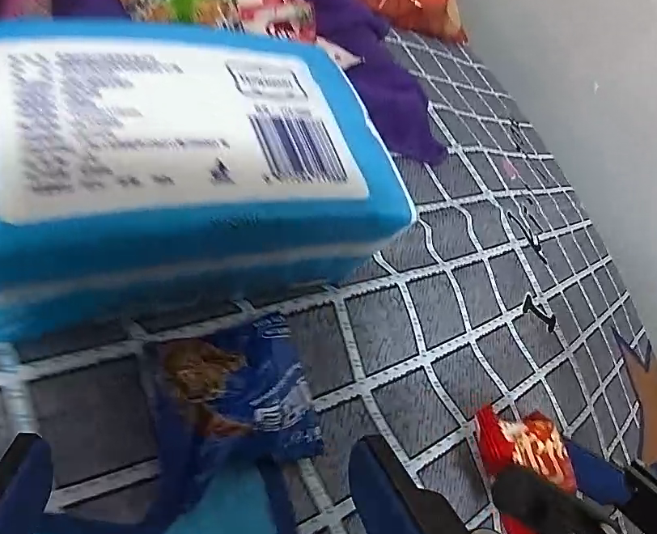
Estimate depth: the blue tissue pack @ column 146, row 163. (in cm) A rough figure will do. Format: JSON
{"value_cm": 11}
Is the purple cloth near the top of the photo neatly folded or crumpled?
Crumpled
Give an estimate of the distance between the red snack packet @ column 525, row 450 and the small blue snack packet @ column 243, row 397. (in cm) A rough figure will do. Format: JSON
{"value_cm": 11}
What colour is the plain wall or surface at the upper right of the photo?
Light grey
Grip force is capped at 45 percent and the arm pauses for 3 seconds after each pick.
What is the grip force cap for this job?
The grip force is capped at 45 percent.
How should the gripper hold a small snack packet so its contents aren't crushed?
Gently, with light pressure
